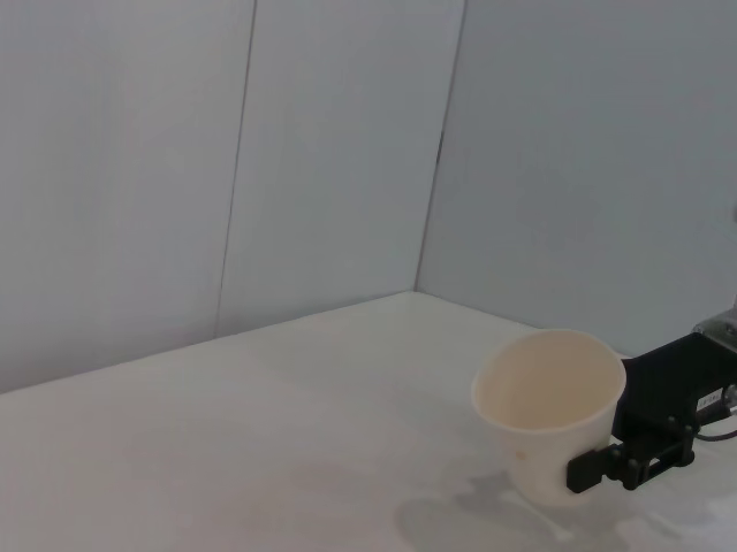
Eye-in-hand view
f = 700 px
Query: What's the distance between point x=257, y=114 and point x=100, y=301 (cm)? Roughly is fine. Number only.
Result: 21
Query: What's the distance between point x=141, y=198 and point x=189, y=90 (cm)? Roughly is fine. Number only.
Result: 9
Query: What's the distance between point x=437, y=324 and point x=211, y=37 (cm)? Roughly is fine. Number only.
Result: 42
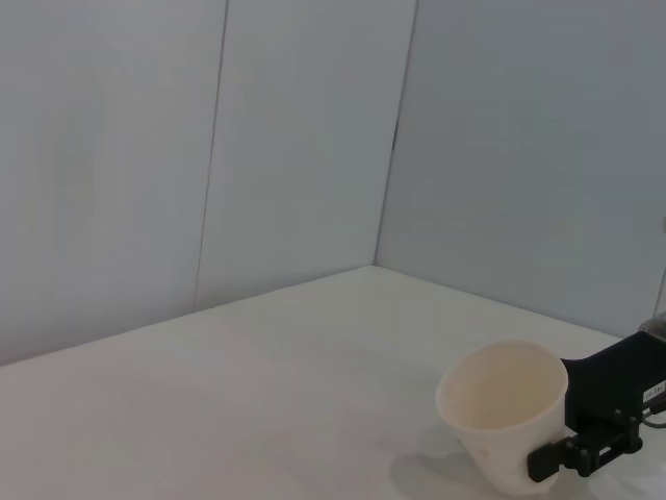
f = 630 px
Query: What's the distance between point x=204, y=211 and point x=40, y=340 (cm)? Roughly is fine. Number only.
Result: 19
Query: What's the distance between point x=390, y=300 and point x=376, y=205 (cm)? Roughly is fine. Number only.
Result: 17
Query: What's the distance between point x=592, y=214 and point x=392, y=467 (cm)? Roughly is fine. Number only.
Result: 49
